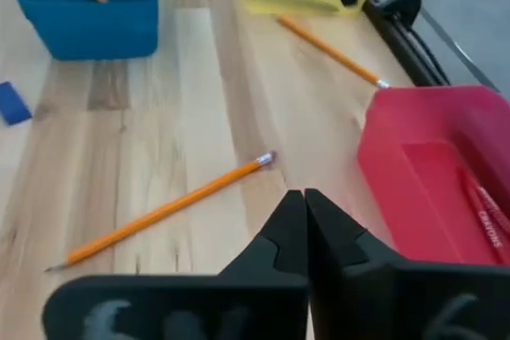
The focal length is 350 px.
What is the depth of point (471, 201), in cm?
30.4
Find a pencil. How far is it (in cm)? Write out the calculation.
Location: (138, 224)
Endpoints: (46, 271), (275, 155)
Apparent size = sqrt((275 - 46)**2 + (271 - 155)**2) = 257 px
Physical size ~ 18.9 cm
Distance = focal length * physical size / apparent size = 350 * 18.9 / 257 = 25.7 cm
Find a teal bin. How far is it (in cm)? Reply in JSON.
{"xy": [88, 29], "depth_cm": 33.4}
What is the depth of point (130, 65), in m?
0.367
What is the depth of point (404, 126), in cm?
32.4
